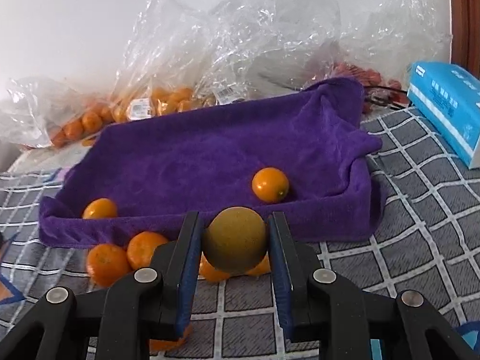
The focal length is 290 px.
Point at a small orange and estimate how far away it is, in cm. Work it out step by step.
Pixel: (270, 185)
Edge pixels: (254, 174), (286, 195)
Size in pixels = √((286 - 254)² + (195 - 174)²) = 38 px
Physical size ≈ 3.5 cm
Depth = focal length × physical size / size in pixels = 290 × 3.5 / 38 = 26.7 cm
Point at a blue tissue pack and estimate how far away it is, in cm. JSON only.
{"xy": [479, 125], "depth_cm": 21.0}
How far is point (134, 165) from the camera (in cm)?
37.8
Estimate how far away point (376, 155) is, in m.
0.298
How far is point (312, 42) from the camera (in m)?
0.362
